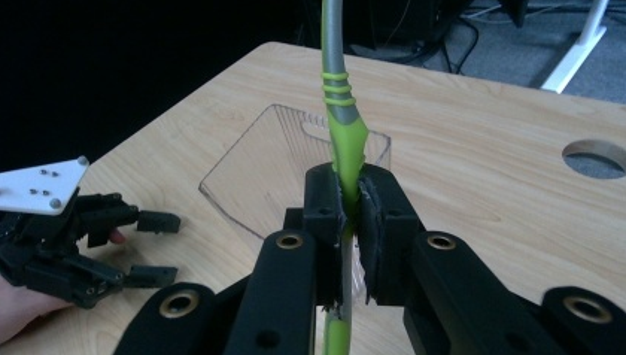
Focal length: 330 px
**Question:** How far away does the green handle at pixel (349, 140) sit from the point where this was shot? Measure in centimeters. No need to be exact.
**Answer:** I'd estimate 9 centimeters.

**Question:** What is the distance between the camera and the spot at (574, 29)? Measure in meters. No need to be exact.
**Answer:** Approximately 1.35 meters.

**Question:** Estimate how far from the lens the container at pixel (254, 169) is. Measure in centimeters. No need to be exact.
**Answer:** The camera is 27 centimeters from the container at pixel (254, 169).

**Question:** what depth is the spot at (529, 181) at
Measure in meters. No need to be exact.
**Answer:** Looks like 0.29 meters.

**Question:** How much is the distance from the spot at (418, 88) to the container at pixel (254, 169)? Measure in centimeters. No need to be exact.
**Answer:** Just about 26 centimeters.

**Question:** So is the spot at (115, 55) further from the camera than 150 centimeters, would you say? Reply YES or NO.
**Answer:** NO

